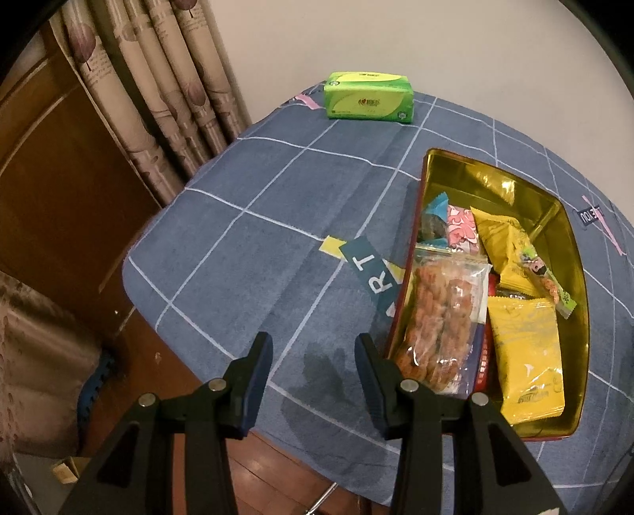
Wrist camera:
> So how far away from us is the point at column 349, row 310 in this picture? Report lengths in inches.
About 7.3 in.
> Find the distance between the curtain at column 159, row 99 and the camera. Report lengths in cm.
About 42.7 cm.
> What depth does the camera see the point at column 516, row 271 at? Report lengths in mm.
About 155 mm.
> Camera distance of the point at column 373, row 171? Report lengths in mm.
About 258 mm.
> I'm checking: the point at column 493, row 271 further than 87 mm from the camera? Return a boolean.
True
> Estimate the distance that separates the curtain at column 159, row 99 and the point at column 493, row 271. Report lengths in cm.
About 77.7 cm.
